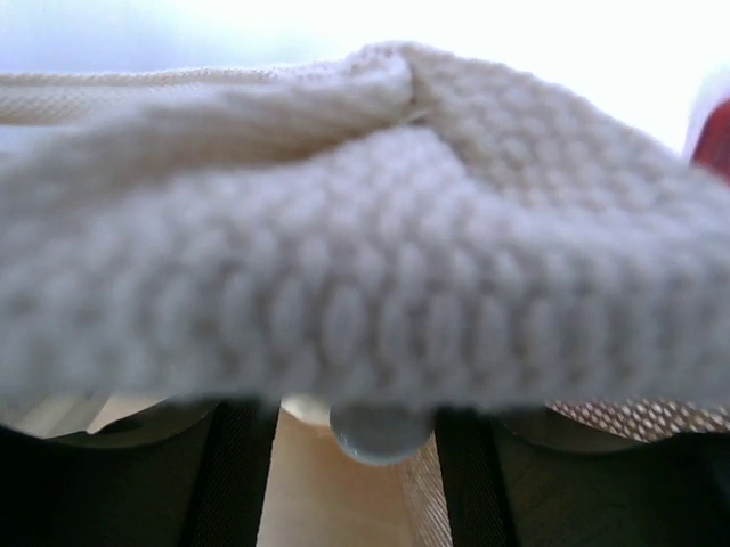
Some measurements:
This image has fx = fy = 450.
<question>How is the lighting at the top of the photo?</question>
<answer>It is very bright and washed out to near white.</answer>
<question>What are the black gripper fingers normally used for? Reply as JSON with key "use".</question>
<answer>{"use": "grasping and holding objects"}</answer>
<question>how far away is the point at (710, 141) from the camera in this shot
In centimetres, please.</question>
<answer>30.8 cm.</answer>
<question>Roughly how far is the point at (710, 141) from the point near (381, 434) in the actual scene? In centimetres, please.</question>
<answer>33.9 cm.</answer>
<question>Of the point at (160, 438) and the point near (381, 434), which lies nearer to the camera?</question>
<answer>The point at (160, 438).</answer>
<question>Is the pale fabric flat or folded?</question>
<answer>Folded and bunched up</answer>
